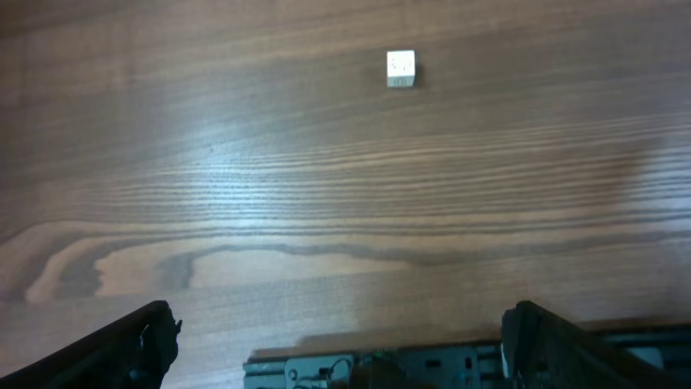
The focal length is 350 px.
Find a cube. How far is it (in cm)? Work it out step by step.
Location: (400, 58)
Opposite edges: (400, 51), (402, 87)
Size in the image = sqrt((402 - 400)^2 + (87 - 51)^2) = 36 px
True size ≈ 4.3 cm
Depth = focal length * true size / size in the image = 350 * 4.3 / 36 = 41.8 cm
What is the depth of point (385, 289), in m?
0.394
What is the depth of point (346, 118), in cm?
42.3
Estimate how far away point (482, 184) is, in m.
0.396
